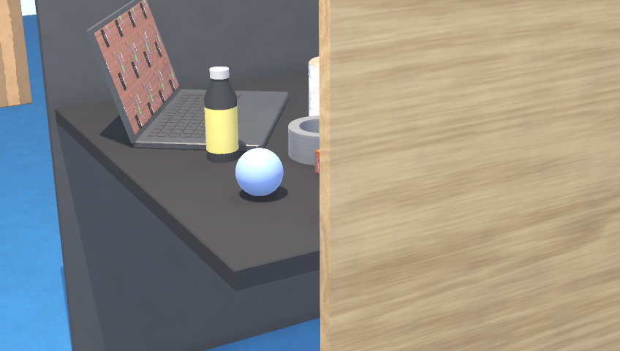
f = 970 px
Q: Order the laptop near (160,90) and the ball near (259,172) by distance to the camera: which is closest?
A: the ball
Q: Order pixel (240,108) and the bottle near (221,118) by distance to the camera: which is closest?
A: the bottle near (221,118)
Q: Order pixel (140,58) and pixel (455,283) by distance to the camera: which is closest?
A: pixel (455,283)
